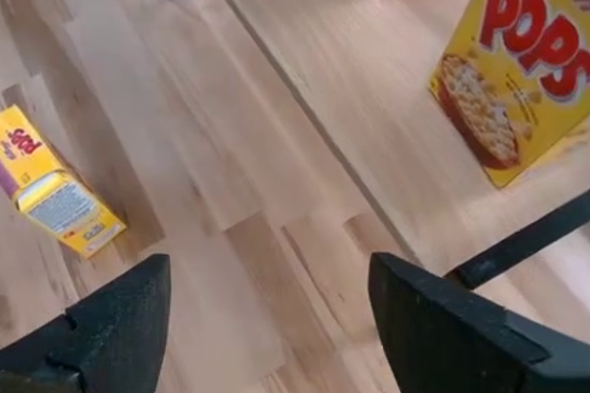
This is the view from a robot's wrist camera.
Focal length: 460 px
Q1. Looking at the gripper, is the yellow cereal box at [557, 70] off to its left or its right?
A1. right

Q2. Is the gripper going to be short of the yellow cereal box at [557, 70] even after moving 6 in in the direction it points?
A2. no

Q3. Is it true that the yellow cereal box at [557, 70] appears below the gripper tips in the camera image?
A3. no

